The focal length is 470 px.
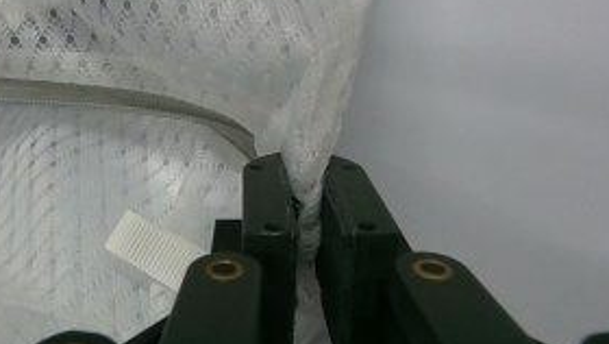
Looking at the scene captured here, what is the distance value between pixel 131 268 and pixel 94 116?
5.2cm

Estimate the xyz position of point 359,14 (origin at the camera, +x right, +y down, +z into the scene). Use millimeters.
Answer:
(12, -34, 103)

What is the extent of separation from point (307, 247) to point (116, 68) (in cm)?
8.2

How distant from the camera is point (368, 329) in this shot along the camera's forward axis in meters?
0.079

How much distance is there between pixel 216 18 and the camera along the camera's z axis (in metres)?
0.114

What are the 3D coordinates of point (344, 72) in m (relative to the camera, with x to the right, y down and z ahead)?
(0.008, -0.021, 0.099)

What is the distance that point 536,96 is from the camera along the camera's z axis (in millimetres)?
133

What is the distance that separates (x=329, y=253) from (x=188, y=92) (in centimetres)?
6.7

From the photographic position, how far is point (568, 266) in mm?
109

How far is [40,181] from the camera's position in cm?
12.7

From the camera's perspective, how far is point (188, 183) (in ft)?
0.392

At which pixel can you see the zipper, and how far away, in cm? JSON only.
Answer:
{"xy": [16, 90], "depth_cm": 14.2}

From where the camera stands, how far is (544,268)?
0.360 feet

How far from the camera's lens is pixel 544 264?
110 mm

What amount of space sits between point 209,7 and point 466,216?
0.264 feet

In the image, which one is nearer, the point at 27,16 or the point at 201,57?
the point at 201,57

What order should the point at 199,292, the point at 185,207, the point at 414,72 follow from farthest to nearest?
the point at 414,72
the point at 185,207
the point at 199,292

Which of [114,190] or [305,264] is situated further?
[114,190]
